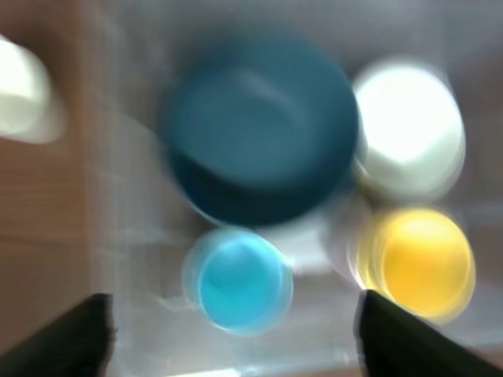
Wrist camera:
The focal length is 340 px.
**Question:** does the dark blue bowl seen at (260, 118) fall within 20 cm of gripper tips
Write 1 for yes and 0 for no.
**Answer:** 0

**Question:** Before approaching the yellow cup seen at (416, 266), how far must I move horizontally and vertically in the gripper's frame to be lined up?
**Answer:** right by 14.8 cm, then down by 9.7 cm

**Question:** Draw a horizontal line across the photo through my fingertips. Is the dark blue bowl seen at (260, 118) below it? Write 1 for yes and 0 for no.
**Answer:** 0

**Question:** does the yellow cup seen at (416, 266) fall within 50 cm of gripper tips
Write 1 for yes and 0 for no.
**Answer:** 1

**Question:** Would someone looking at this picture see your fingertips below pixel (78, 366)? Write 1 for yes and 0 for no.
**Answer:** 0

